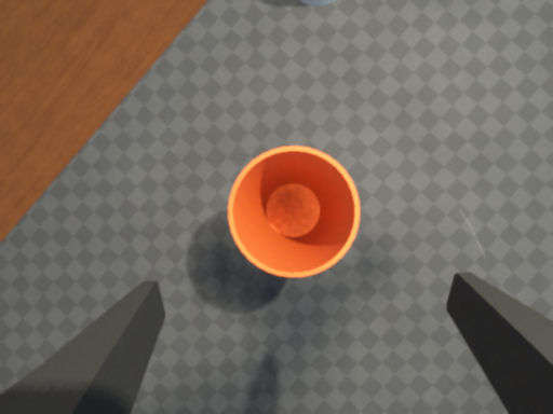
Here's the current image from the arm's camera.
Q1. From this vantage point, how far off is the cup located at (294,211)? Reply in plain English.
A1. I'd estimate 30.7 cm.

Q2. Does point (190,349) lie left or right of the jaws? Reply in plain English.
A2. Left, as far as I can tell.

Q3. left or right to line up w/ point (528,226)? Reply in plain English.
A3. right

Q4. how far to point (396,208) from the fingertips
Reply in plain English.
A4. roughly 21.9 cm

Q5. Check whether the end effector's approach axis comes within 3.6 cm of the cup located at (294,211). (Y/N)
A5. N.

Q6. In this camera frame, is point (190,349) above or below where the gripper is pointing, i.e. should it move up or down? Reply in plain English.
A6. Move down in the image.

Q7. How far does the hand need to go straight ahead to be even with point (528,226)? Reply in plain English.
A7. I'd say 16.8 cm.

